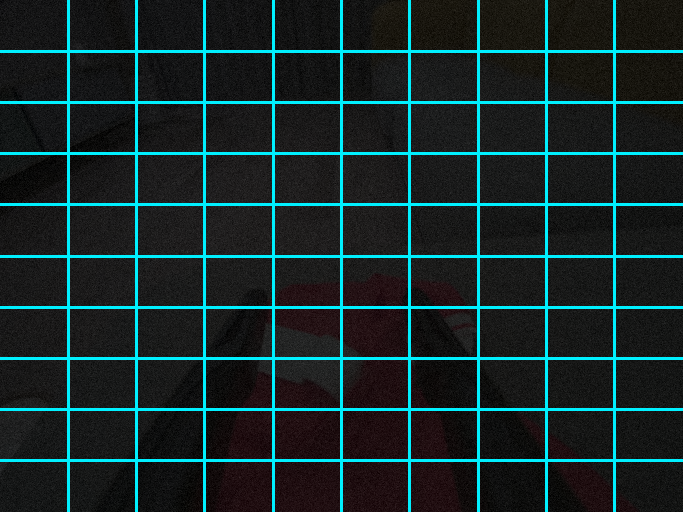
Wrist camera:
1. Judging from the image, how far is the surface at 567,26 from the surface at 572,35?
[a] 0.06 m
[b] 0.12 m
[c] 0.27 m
[a]
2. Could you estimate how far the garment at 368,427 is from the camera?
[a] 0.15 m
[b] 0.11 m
[a]
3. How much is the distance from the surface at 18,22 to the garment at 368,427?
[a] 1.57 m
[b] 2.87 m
[b]
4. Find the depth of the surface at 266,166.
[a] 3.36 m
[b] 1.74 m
[b]
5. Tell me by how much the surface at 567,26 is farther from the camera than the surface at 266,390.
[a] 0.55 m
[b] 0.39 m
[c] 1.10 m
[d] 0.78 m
[c]
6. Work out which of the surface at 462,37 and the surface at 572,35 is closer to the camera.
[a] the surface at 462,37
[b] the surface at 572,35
[b]
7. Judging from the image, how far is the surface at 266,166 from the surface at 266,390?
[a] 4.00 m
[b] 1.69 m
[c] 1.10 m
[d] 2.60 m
[b]
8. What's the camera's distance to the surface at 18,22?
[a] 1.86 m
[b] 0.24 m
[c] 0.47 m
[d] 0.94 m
[a]
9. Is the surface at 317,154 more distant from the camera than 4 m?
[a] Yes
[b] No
[b]
